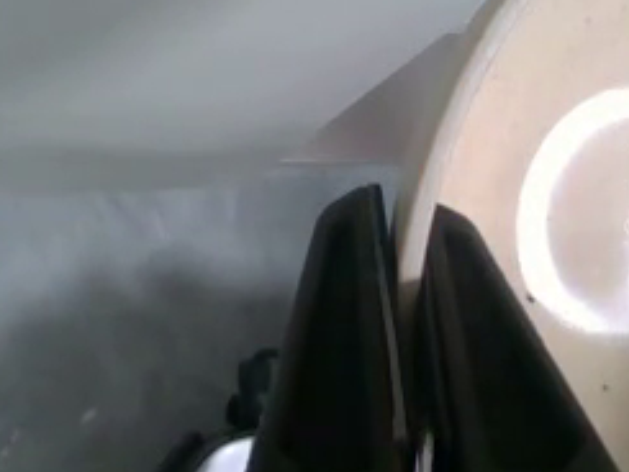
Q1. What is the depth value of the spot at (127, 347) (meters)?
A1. Around 0.752 meters.

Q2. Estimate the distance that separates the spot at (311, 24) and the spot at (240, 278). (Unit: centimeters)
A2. The distance is about 44.5 centimeters.

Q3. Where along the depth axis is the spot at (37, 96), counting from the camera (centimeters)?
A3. It's roughly 42.6 centimeters from the lens.

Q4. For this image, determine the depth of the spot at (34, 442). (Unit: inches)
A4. Approximately 28.2 inches.

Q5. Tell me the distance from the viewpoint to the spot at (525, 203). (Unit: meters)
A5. Roughly 0.175 meters from the viewpoint.

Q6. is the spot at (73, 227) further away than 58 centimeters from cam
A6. yes

